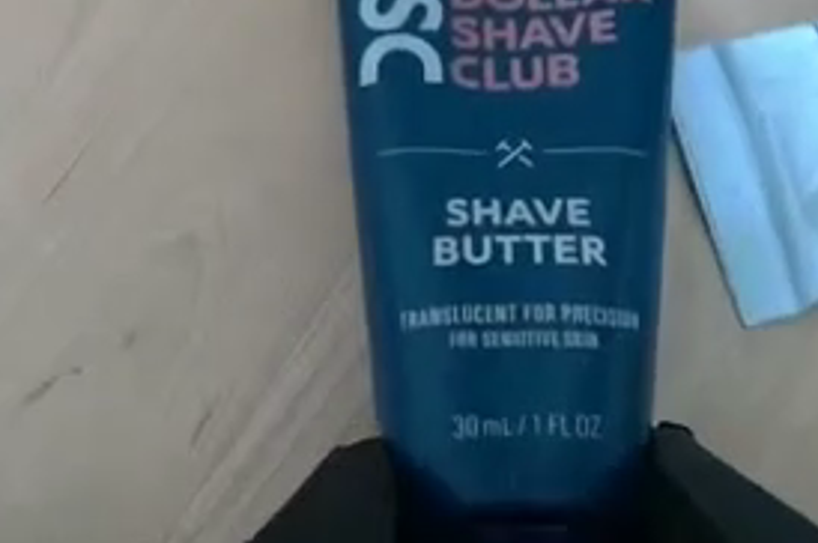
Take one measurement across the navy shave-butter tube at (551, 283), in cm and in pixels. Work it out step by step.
True size ≈ 3.0 cm
Opposite edges: (365, 283), (658, 283)
Apparent size = 658 - 365 = 293 px
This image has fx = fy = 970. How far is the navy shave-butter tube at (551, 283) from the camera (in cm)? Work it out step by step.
Distance from the camera = focal length · true size / apparent size = 970 · 3.0 / 293 = 9.9 cm
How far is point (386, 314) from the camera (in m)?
0.10
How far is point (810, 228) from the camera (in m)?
0.12
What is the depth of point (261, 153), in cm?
12.0
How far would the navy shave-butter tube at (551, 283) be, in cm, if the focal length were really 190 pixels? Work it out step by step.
Distance from the camera = focal length · true size / apparent size = 190 · 3.0 / 293 = 1.9 cm
